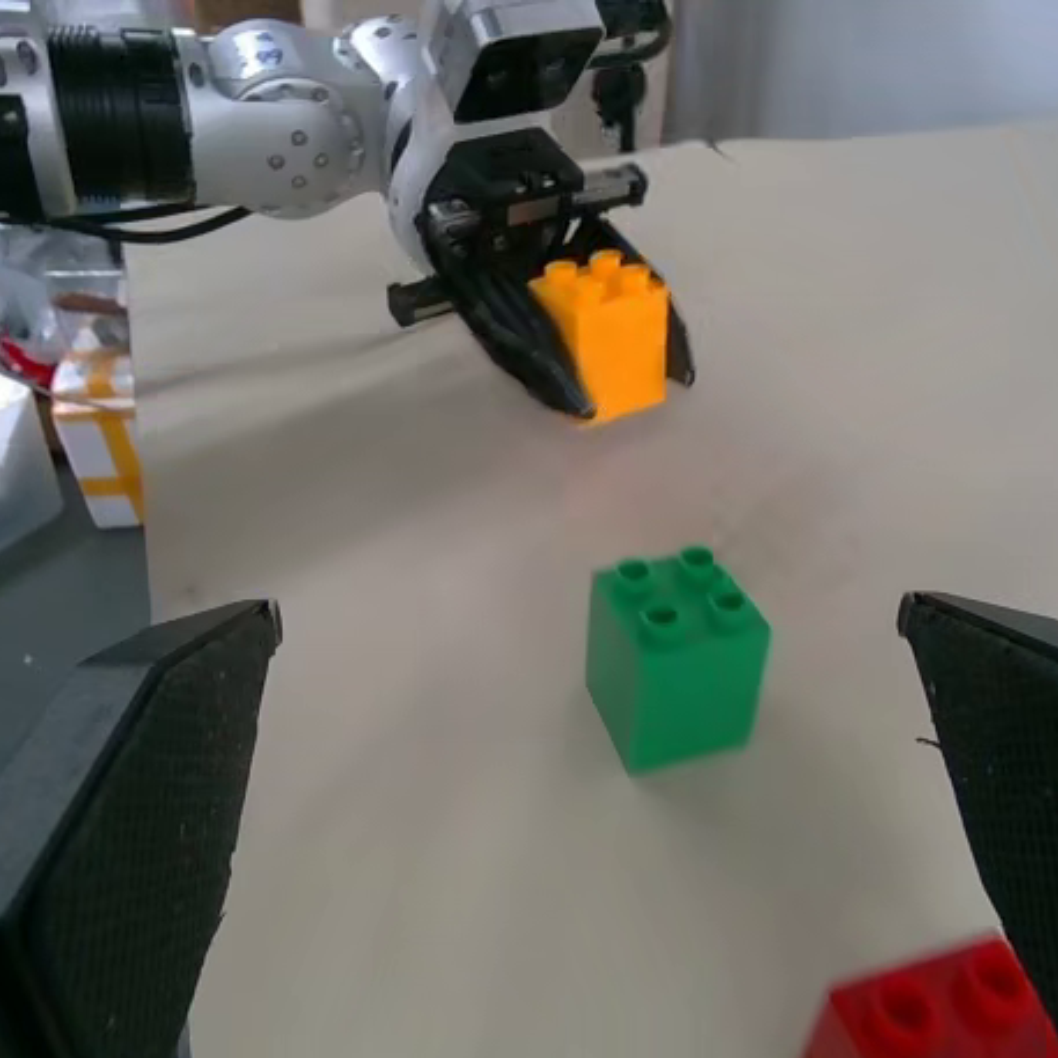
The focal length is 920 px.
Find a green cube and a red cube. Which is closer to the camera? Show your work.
Green cube: pixel (679, 656), depth ≈ 19.0 cm
Red cube: pixel (936, 1045), depth ≈ 12.5 cm
Compare the depths: 12.5 < 19.0
Closer to the camera: red cube
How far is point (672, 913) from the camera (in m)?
0.18
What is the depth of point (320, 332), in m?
0.39
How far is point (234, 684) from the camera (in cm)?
8.9
